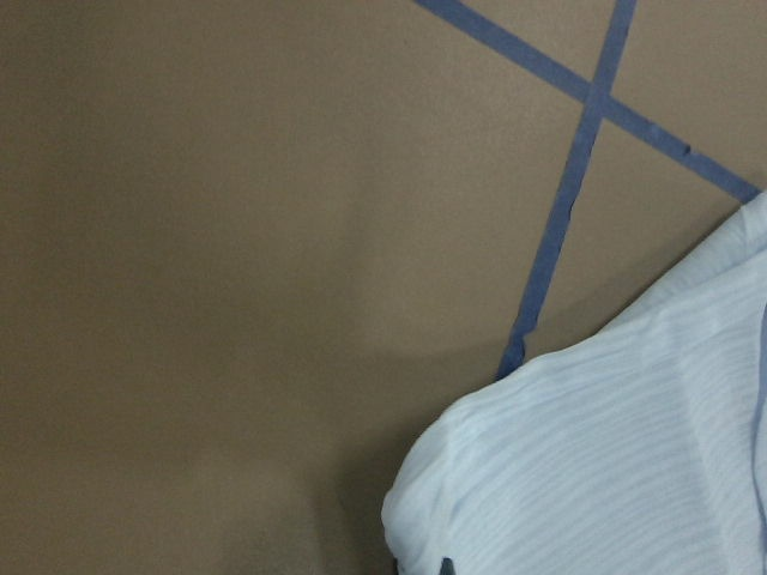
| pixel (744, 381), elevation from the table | 0.000 m |
